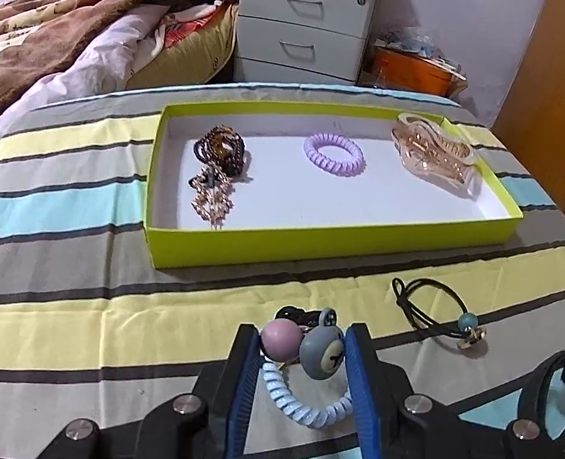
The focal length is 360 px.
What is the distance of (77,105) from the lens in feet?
1.120

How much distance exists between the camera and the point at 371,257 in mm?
240

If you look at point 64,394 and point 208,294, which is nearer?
point 64,394

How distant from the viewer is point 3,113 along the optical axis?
0.423 metres

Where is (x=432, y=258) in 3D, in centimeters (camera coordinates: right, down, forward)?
(10.8, 2.0, 24.7)

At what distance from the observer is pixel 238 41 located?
1.001m

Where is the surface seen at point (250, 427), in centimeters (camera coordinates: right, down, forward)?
(-1.6, 9.5, 15.7)

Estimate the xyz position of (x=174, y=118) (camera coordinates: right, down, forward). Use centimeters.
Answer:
(-9.4, -9.6, 29.5)

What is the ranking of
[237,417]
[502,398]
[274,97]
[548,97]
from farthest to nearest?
1. [548,97]
2. [274,97]
3. [502,398]
4. [237,417]

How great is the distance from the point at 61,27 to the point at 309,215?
2.844ft

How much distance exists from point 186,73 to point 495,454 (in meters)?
0.972

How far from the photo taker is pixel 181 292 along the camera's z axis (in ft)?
0.669

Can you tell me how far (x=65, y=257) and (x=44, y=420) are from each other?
107 millimetres

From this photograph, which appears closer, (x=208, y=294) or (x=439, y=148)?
(x=208, y=294)

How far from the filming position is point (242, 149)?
285 millimetres

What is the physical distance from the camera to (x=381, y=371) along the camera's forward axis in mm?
90

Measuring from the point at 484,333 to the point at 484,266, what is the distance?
73mm

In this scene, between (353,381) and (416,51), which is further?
(416,51)

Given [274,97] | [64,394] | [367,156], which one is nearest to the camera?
[64,394]

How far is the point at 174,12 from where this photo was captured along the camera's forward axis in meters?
0.862

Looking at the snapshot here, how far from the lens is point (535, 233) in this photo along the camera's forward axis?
28.4 centimetres

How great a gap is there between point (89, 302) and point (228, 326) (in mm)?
85

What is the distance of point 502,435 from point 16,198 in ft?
1.080
